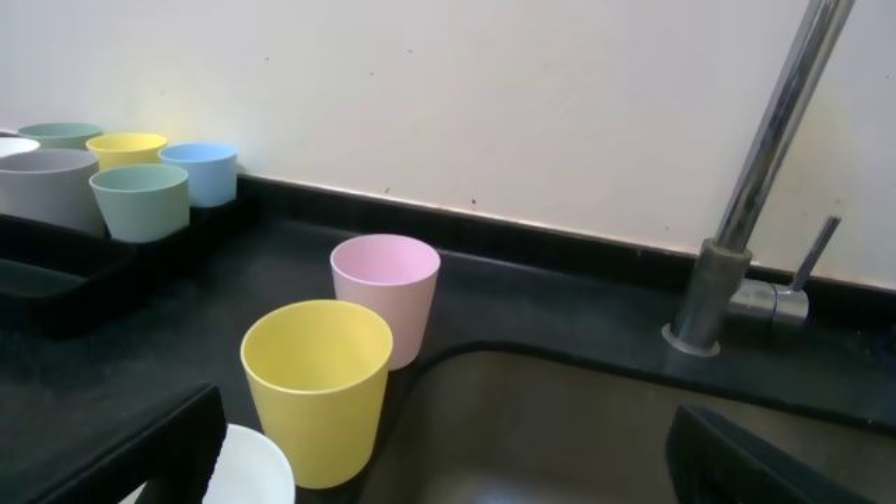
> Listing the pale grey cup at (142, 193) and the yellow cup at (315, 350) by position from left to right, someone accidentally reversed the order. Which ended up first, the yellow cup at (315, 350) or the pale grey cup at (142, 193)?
the yellow cup
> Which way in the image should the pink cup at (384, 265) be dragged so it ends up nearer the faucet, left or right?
right
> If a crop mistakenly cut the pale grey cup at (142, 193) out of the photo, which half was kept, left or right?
right
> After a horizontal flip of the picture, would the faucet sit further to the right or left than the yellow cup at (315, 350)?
left
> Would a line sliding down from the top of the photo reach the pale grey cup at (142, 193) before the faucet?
yes
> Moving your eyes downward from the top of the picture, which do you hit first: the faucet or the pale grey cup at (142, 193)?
the pale grey cup
